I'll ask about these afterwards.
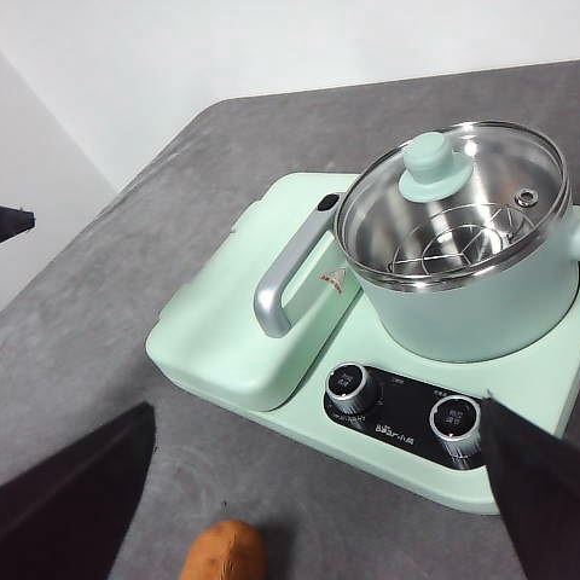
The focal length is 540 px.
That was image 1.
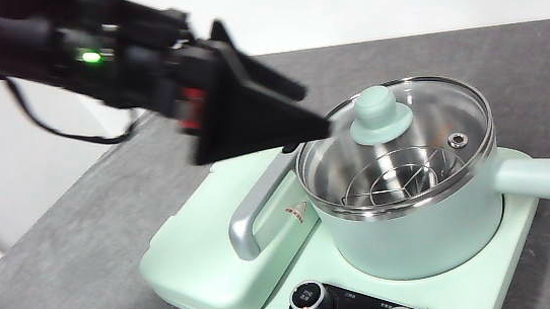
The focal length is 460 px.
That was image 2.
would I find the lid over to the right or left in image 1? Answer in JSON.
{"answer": "right"}
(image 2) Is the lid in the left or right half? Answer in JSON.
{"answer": "right"}
